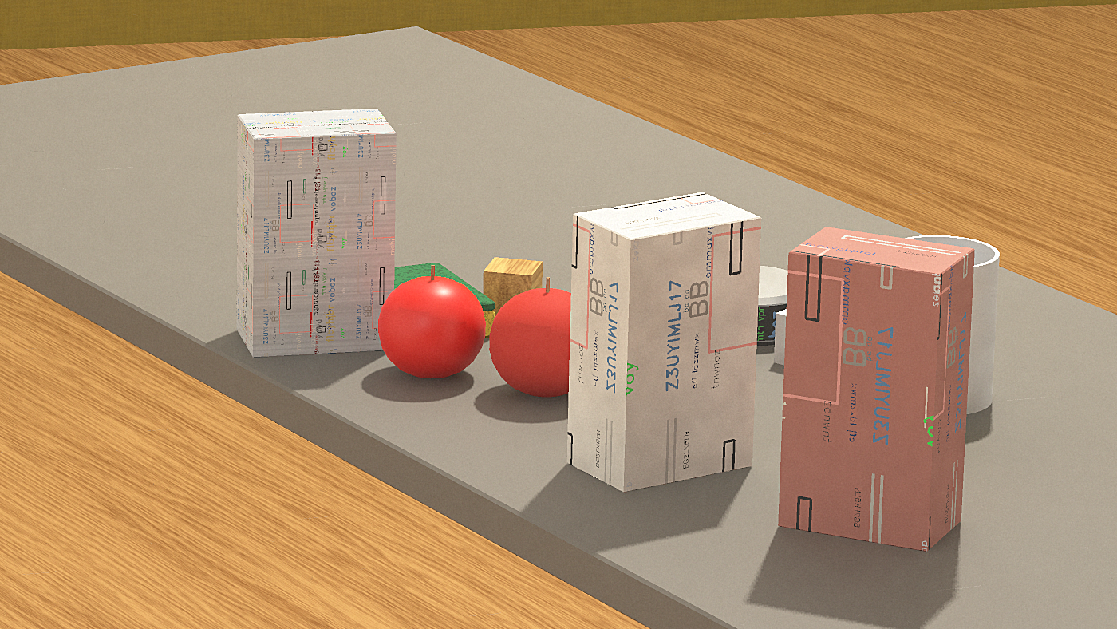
**Question:** What's the 3D distance point (124,302) to the box at (663,340)? Roughly is fine. Use a full sentence.
**Answer:** Taking depth into account, point (124,302) and the box at (663,340) are 0.5 meters apart.

**Question:** Let me know the depth of the box at (663,340). Roughly is fine. Use a full sentence.
**Answer:** From the look of it, the box at (663,340) is 3.2 meters from the camera.

**Question:** Can you tell if point (617,25) is closer to the camera than point (1081,459)?
**Answer:** Nope.

**Question:** Find the depth of point (124,302). Roughly is fine. Use a full sentence.
**Answer:** Looking through the camera, point (124,302) is about 3.6 meters away.

**Question:** Point (866,512) is how far from the camera? Roughly is fine. Use a full sentence.
**Answer:** In this image, the depth of point (866,512) is roughly 3.1 meters.

**Question:** Between point (1081,459) and point (617,25), how far is it? Roughly is fine. Use a full sentence.
**Answer:** The actual distance between point (617,25) and point (1081,459) is close to 3.8 meters.

**Question:** I'd like the distance from the camera to point (848,359). Roughly is fine. Use a full sentence.
**Answer:** Point (848,359) appears at a camera distance of 3.1 meters.

**Question:** How far from point (923,480) is point (848,359)? Roughly is fine. Use a full sentence.
**Answer:** Point (923,480) lies at a distance from point (848,359) of about 0.1 meters.

